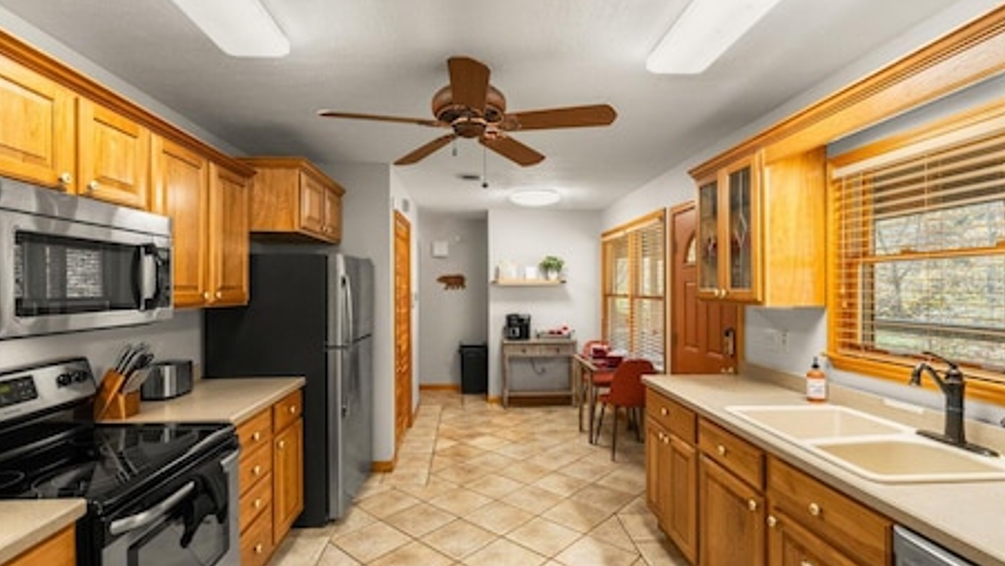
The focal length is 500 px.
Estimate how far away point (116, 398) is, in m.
2.135
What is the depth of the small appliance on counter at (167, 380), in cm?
247.5
